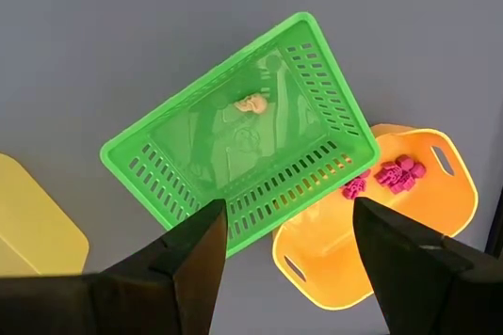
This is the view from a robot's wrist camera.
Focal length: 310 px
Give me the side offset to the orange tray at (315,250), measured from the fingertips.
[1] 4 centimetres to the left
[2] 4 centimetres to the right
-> 2
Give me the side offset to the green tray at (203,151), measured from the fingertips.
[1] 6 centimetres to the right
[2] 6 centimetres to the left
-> 2
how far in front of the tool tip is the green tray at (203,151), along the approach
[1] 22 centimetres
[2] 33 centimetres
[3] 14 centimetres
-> 3
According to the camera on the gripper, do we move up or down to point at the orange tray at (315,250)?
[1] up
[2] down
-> 2
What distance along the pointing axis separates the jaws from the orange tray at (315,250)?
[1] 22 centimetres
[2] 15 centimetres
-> 2
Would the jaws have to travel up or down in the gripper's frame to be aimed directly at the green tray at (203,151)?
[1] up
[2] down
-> 2
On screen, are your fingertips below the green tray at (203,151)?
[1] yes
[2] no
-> 1
